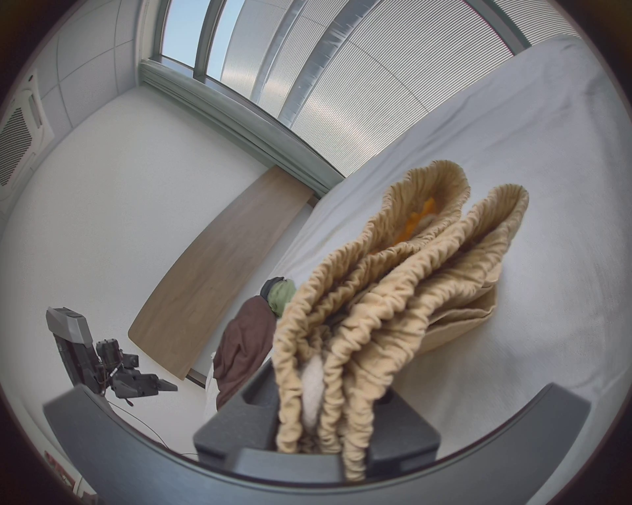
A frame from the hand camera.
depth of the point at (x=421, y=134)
Approximately 0.447 metres
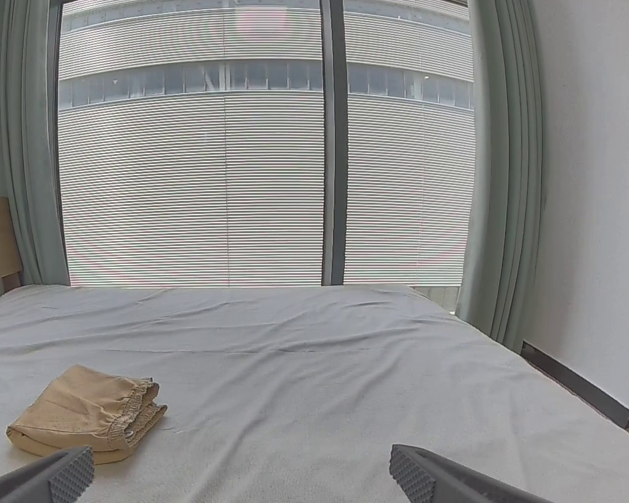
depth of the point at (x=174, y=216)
Approximately 1.468 metres
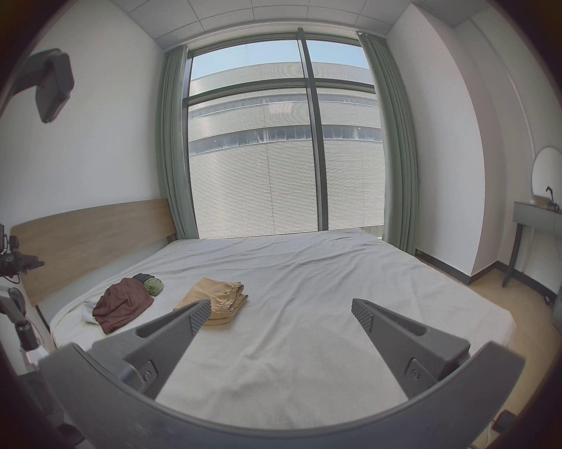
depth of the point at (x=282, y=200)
Approximately 1.578 metres
